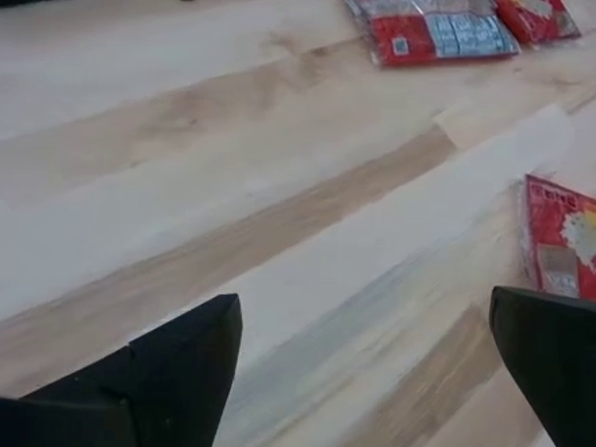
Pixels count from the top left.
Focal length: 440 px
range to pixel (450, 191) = 0.315 m
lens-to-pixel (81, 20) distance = 0.293 m
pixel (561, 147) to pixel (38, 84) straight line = 0.403 m
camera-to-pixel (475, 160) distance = 0.338 m
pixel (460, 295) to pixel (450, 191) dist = 0.081 m
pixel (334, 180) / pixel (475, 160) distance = 0.127 m
